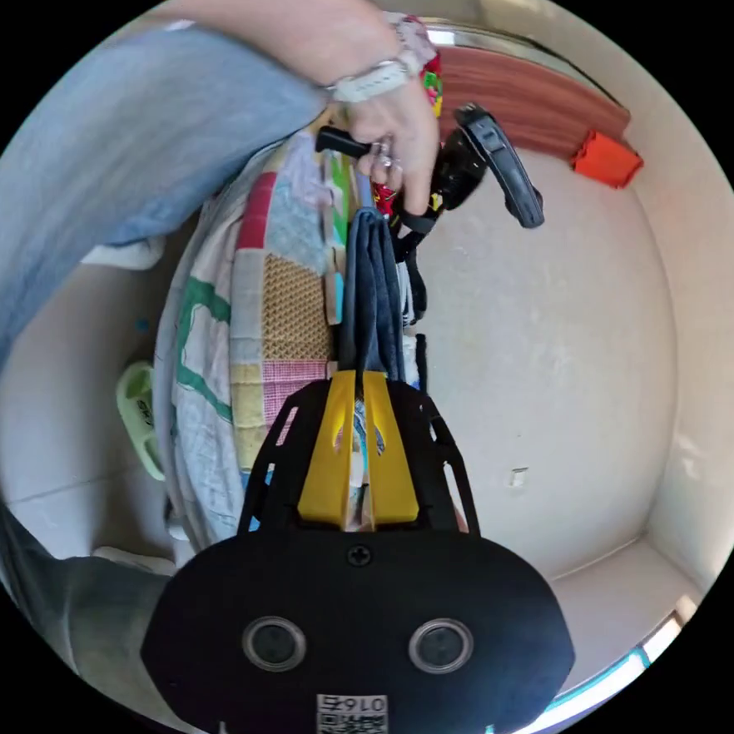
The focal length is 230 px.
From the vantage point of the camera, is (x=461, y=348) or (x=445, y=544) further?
(x=461, y=348)

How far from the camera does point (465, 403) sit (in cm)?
145.3

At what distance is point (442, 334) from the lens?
1443 mm

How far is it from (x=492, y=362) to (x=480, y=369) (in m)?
0.094

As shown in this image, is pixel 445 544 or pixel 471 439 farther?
pixel 471 439

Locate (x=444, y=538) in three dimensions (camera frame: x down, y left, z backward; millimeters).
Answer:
(42, -20, -46)

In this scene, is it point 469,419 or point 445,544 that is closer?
point 445,544

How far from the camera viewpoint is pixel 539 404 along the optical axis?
133.7cm

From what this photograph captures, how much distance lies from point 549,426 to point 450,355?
90.9 centimetres

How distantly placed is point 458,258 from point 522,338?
668mm

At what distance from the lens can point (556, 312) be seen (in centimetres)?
127.3

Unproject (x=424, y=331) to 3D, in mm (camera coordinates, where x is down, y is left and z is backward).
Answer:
(-228, -373, -1457)

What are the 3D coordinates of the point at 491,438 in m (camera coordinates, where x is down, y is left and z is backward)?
(0.482, -0.866, -1.430)

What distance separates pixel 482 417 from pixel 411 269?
107.5cm

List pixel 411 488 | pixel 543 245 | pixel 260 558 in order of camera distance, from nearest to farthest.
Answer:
1. pixel 260 558
2. pixel 411 488
3. pixel 543 245

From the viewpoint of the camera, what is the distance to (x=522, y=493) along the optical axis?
1.383m

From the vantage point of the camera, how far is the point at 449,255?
1378 mm

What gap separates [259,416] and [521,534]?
2279 mm

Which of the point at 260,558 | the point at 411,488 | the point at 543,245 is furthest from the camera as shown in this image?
the point at 543,245

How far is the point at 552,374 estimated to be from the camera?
51.42 inches

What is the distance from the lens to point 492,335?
4.537 ft

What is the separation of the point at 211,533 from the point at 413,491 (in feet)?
1.030

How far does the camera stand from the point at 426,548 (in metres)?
0.044
